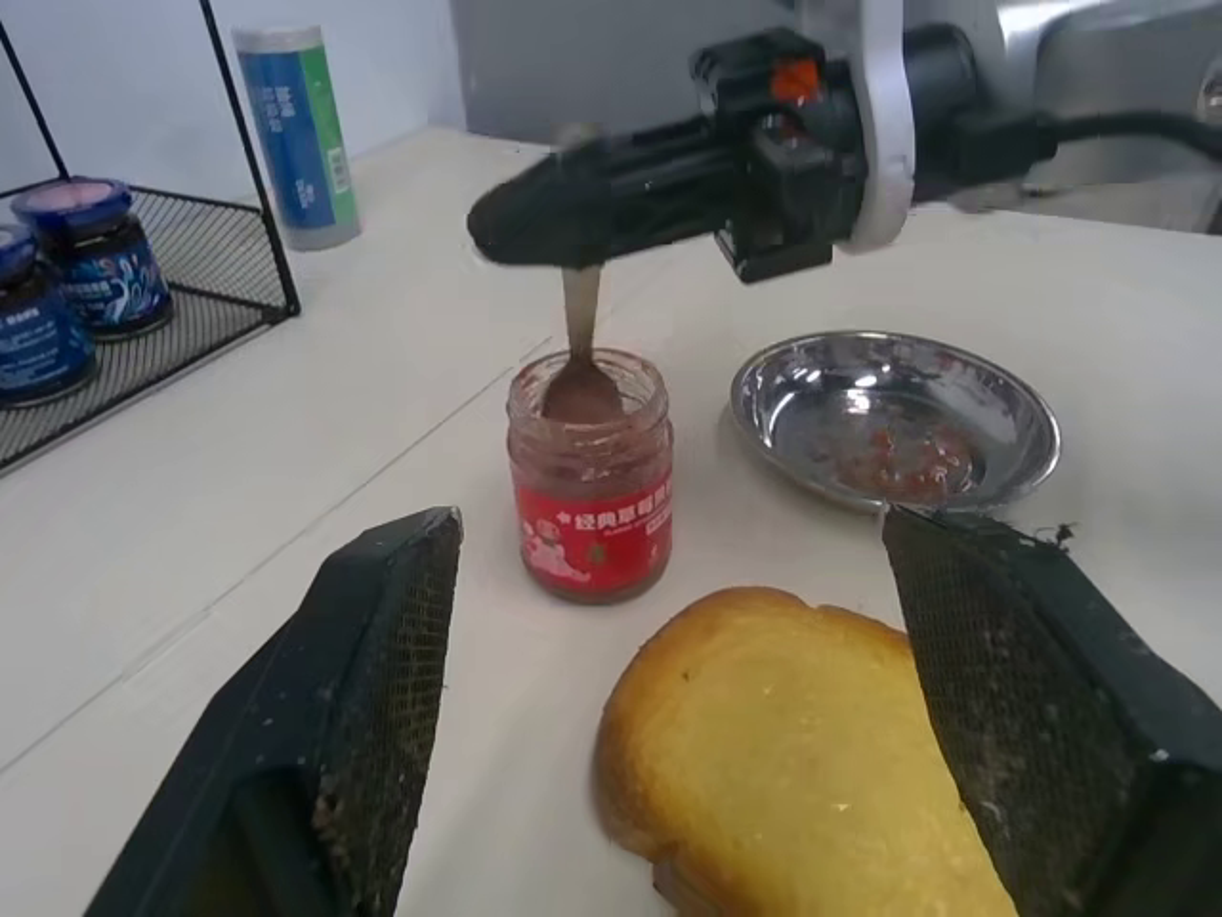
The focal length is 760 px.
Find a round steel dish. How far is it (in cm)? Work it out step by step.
Pixel: (898, 411)
Edges: (736, 421), (1054, 421)
Apparent size = 1054 − 736 = 318 px
Real size ≈ 13.7 cm
Depth = focal length × real size ÷ apparent size = 760 × 13.7 ÷ 318 = 32.7 cm
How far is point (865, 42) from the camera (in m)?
0.18
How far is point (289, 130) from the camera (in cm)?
52.7
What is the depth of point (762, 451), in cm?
31.4
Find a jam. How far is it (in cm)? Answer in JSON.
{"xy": [583, 407], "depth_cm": 24.7}
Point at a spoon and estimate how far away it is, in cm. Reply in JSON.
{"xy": [579, 319], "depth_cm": 24.5}
